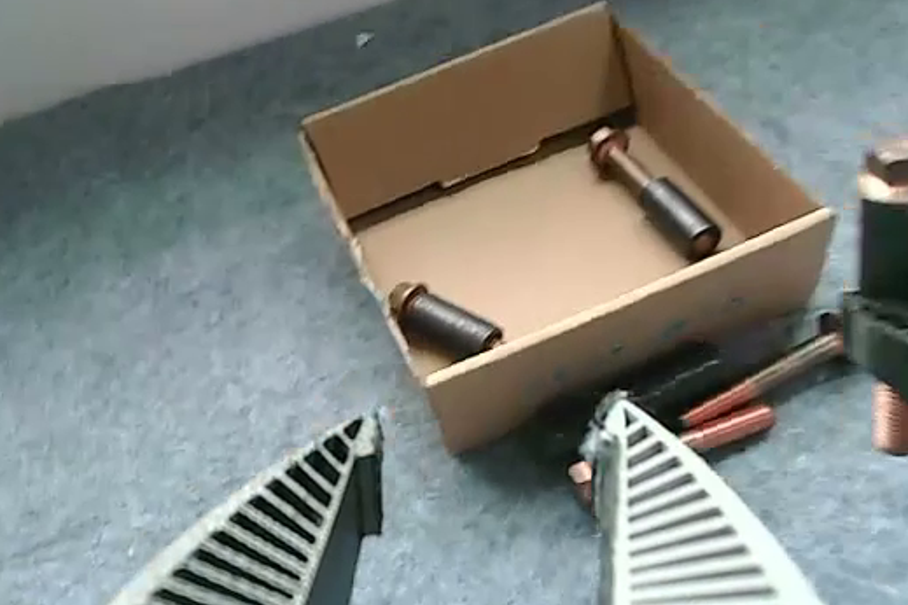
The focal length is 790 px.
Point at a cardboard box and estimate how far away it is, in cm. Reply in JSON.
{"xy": [455, 180], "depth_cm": 36.8}
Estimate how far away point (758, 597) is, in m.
0.086
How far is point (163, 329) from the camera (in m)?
0.354
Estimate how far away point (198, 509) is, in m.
0.296
